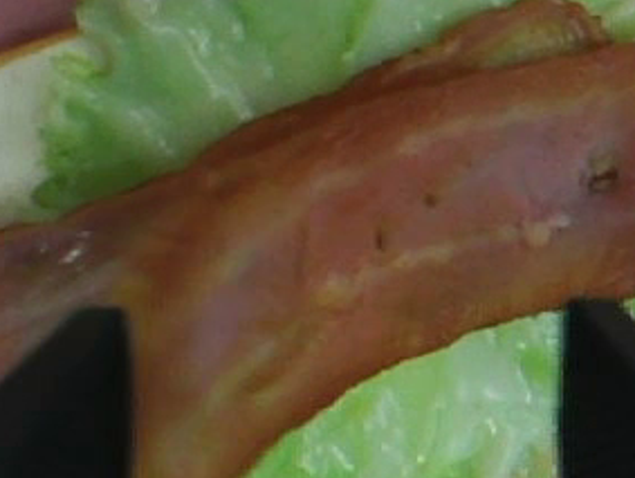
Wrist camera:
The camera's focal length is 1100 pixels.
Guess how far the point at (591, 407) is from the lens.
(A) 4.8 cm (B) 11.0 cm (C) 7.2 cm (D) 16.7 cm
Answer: (B)
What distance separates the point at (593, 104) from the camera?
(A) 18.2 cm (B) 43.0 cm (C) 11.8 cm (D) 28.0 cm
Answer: (A)
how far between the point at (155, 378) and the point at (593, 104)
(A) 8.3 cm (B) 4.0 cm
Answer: (A)
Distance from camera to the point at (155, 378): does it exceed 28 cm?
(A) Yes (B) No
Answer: (B)
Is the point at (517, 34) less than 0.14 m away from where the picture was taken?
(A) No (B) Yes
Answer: (A)
